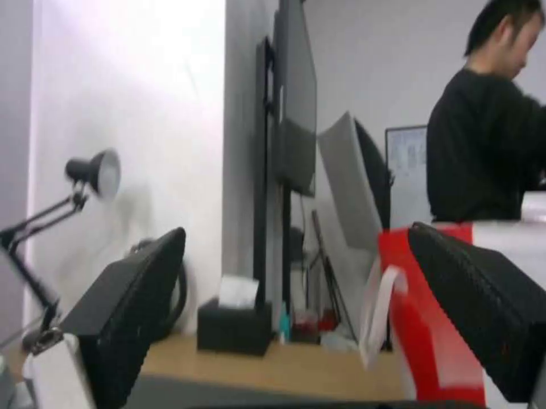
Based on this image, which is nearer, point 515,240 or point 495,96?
point 515,240

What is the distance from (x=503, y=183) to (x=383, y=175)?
2.820 feet

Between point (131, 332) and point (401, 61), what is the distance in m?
3.470

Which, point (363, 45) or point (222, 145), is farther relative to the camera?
point (363, 45)

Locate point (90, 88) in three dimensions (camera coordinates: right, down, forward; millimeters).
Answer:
(-716, -339, 1065)

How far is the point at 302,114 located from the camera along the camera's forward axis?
3.990 feet

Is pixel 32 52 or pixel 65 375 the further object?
pixel 32 52

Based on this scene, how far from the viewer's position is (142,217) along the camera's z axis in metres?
1.004

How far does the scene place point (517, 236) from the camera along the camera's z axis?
30.1cm

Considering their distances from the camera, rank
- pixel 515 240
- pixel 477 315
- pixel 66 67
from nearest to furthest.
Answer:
pixel 477 315 < pixel 515 240 < pixel 66 67

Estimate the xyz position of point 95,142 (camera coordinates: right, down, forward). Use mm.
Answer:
(-691, -180, 1056)

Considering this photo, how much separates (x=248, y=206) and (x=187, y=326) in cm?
40.5

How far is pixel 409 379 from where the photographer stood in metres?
0.402

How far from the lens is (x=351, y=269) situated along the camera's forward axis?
320.8 cm

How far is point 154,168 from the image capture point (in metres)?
0.995

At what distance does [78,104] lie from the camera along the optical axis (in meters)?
1.076

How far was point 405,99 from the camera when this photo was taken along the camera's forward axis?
2.976 metres

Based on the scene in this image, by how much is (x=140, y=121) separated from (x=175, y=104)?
0.151 metres

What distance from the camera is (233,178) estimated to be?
100.7 centimetres

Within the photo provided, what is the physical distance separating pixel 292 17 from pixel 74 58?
86.6cm

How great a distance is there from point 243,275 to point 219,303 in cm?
23.6

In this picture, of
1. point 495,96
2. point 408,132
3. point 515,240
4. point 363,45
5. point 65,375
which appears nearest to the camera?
point 65,375

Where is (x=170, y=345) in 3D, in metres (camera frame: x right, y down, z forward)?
(-0.318, 0.325, 0.844)
